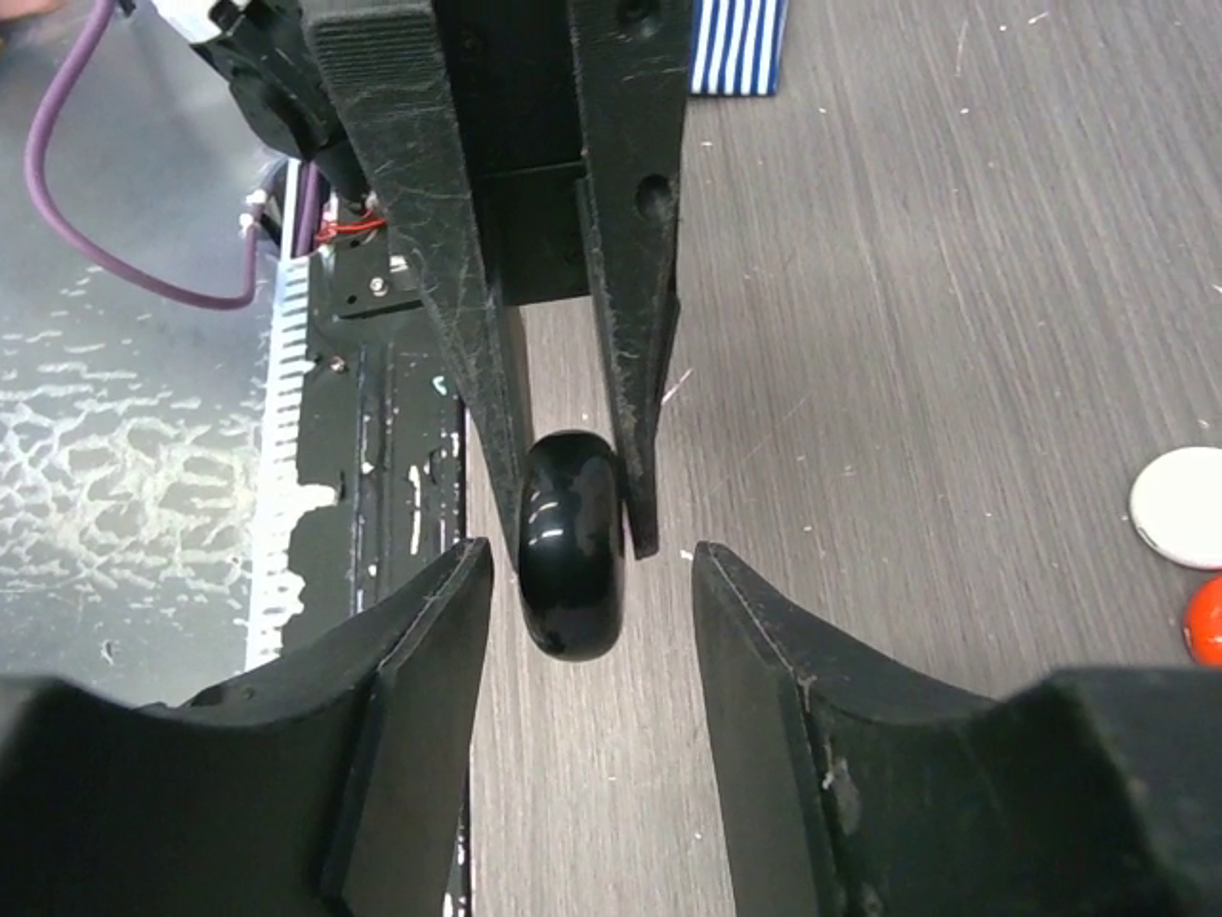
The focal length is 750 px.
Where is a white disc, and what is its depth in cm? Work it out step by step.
Pixel: (1177, 491)
Endpoints: (1176, 451), (1176, 562)
Apparent size = 562 − 451 = 111 px
True size ≈ 4.5 cm
Depth = focal length × true size ÷ apparent size = 750 × 4.5 ÷ 111 = 30.4 cm
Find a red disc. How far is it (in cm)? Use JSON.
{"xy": [1203, 621], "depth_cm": 28.4}
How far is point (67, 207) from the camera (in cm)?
56.0
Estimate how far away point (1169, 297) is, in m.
0.34
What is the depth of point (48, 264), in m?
0.55
